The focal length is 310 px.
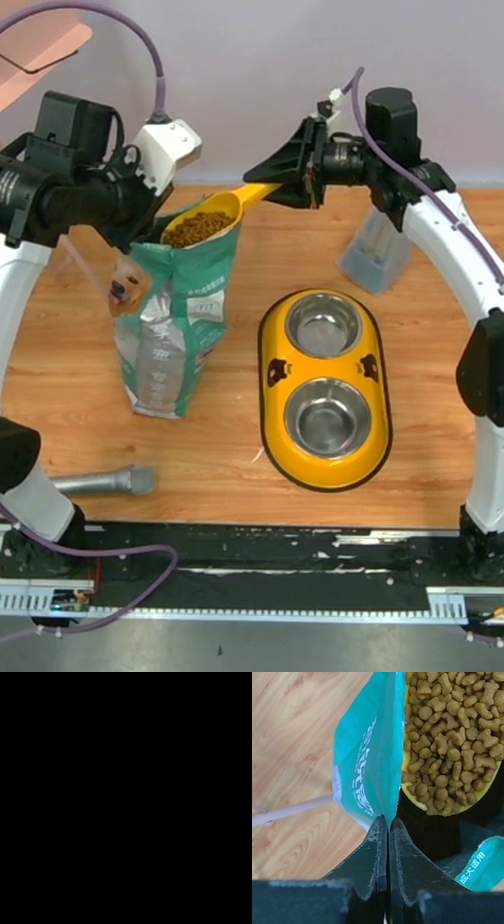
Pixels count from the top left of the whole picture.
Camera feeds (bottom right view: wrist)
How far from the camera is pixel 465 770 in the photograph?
0.142 metres

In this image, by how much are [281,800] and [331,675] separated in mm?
236

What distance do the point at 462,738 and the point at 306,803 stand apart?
1.134 feet

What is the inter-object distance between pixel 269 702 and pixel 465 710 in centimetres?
48.3

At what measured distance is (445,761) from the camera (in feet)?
0.479

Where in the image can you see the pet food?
(456, 706)

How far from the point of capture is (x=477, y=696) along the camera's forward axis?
13.8 centimetres

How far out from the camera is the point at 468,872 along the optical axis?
137 mm

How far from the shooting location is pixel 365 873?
3.23 inches

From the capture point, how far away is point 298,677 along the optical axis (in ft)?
1.712

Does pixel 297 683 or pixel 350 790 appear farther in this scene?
pixel 297 683

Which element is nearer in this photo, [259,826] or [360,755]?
[360,755]

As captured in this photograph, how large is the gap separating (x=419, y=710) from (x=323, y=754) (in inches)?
15.65

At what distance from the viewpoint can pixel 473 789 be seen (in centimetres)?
14.6

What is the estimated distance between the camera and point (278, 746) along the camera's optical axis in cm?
54.9

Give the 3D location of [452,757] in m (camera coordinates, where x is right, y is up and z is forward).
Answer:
(0.035, 0.019, 0.141)

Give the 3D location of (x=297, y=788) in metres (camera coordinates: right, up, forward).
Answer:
(-0.141, 0.017, 0.549)

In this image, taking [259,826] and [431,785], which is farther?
[259,826]
